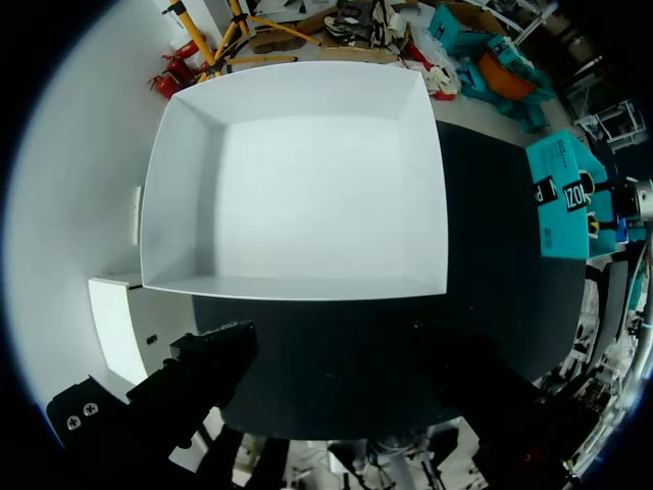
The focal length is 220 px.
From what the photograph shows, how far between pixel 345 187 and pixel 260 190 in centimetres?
14.3

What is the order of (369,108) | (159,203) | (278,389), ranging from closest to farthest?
1. (159,203)
2. (369,108)
3. (278,389)

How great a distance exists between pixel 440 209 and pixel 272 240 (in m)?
0.253

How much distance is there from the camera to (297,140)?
1.122 ft

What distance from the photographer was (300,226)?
343 millimetres

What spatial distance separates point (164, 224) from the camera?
0.822 ft

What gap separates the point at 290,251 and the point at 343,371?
0.233 meters

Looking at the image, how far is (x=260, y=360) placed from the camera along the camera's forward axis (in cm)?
34.6

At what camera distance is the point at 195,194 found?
0.329 m

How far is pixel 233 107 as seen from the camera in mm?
288

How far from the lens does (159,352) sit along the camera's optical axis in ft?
2.838

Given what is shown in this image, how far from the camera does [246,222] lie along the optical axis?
0.342 m

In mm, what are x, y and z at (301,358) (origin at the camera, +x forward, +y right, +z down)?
(346, -55, 192)

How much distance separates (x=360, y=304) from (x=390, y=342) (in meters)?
0.092

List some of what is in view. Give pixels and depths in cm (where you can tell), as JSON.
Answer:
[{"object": "teal shoebox", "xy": [560, 195]}, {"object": "white box", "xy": [297, 195], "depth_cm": 34.3}]

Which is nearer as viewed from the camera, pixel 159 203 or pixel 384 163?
pixel 159 203

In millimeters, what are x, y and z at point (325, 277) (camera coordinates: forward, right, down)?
(346, -10, 43)
